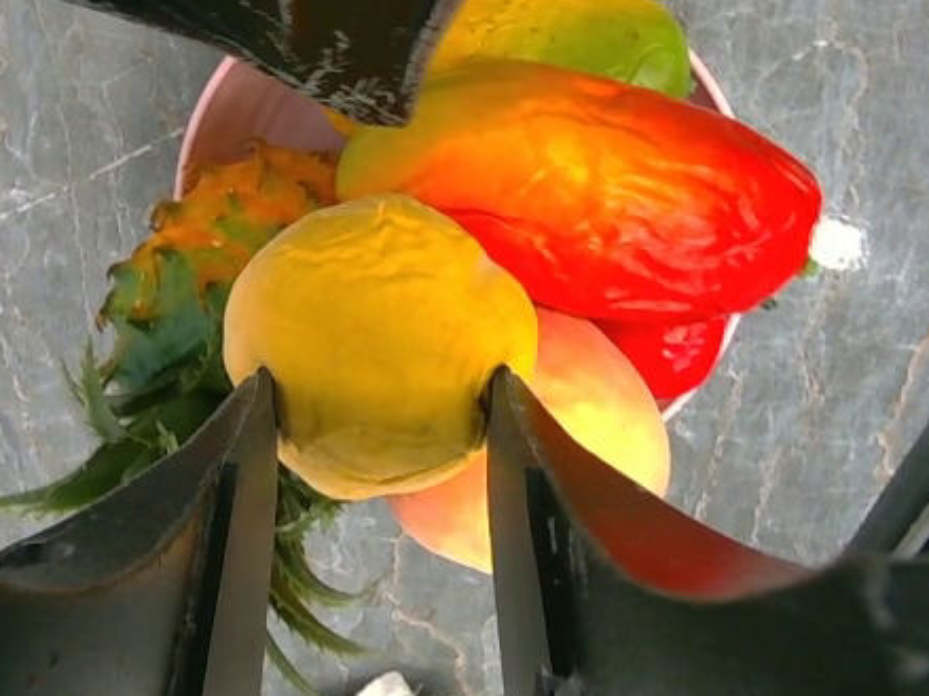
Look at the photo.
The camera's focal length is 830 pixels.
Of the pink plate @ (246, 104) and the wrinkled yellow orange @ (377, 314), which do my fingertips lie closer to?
wrinkled yellow orange

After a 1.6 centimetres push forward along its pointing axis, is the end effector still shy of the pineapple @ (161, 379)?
Yes

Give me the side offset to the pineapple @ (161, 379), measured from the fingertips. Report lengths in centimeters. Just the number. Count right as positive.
-5.9

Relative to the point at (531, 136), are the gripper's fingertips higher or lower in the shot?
Lower

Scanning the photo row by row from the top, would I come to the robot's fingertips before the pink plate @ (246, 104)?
No

